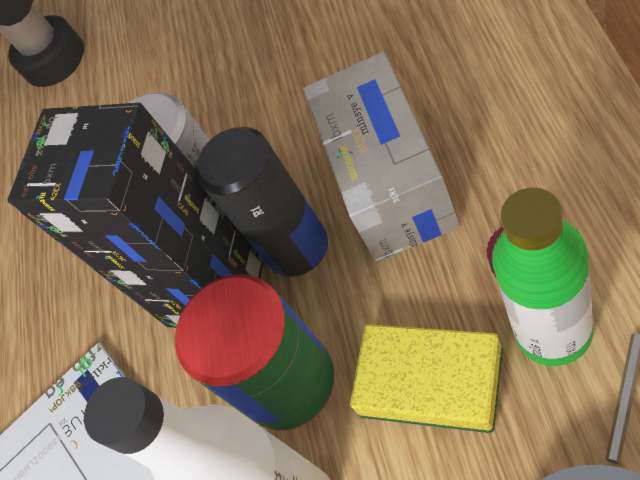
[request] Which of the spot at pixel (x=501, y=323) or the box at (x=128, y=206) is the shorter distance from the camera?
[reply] Pretty sure it's the box at (x=128, y=206).
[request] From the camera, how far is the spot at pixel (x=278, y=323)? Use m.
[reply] 0.481 m.
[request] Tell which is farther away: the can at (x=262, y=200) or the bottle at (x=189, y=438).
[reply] The can, it's more distant.
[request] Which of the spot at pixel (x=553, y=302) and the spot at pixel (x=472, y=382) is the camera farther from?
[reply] That would be the spot at pixel (x=472, y=382).
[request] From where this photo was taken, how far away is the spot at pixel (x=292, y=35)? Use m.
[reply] The spot at pixel (x=292, y=35) sits about 0.747 m away.
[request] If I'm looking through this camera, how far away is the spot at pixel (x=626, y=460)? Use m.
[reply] The depth is 0.485 m.
